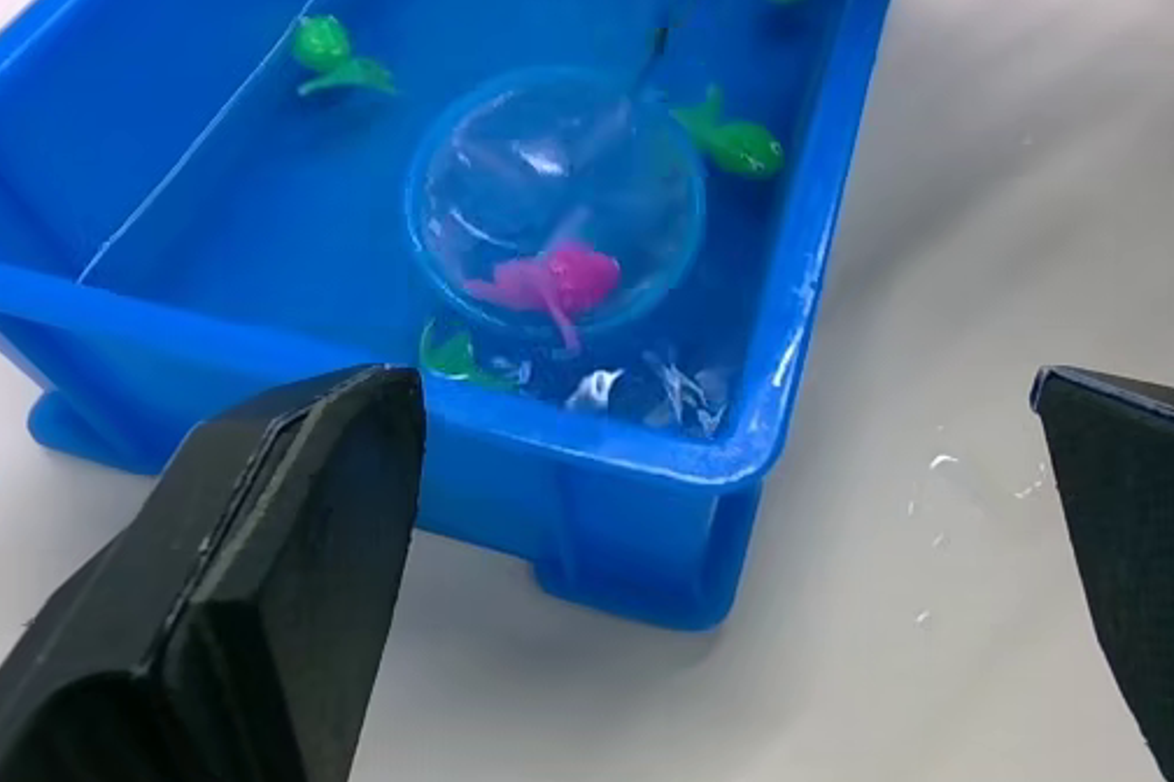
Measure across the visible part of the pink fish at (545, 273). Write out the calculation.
Actual size: about 2.0 cm
Endpoints: (525, 310), (566, 239)
Apparent size = sqrt((566 - 525)^2 + (310 - 239)^2) = 82 px
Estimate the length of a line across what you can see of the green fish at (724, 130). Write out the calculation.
Actual size: about 3.1 cm
Endpoints: (699, 105), (770, 176)
Apparent size = sqrt((770 - 699)^2 + (176 - 105)^2) = 100 px
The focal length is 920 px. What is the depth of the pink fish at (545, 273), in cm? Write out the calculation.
Distance = focal length * actual size / apparent size = 920 * 2.0 / 82 = 22.4 cm
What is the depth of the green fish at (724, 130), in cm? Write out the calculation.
Distance = focal length * actual size / apparent size = 920 * 3.1 / 100 = 28.5 cm
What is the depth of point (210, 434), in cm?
7.1
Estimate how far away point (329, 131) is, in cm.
27.2
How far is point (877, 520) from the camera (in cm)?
23.2
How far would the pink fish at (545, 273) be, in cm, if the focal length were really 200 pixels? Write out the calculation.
Distance = focal length * actual size / apparent size = 200 * 2.0 / 82 = 4.9 cm
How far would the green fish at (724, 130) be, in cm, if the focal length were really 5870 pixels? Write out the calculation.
Distance = focal length * actual size / apparent size = 5870 * 3.1 / 100 = 182.0 cm
